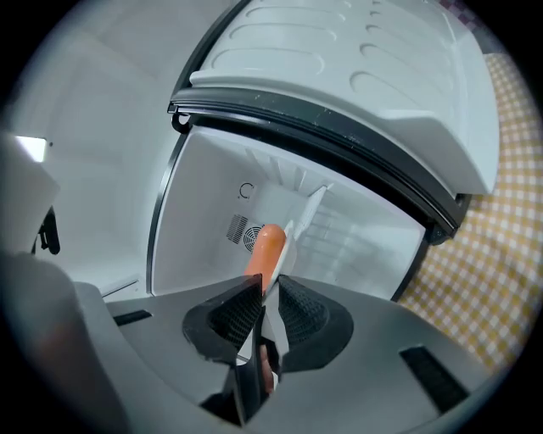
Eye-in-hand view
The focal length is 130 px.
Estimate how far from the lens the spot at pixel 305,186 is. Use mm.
About 240 mm.
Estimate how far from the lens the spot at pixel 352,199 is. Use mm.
About 180 mm.
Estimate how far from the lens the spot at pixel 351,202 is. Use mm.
About 192 mm.
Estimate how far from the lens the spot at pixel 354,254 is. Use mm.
About 285 mm.
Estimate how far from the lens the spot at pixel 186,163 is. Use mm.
About 192 mm.
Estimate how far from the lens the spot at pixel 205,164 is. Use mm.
About 232 mm.
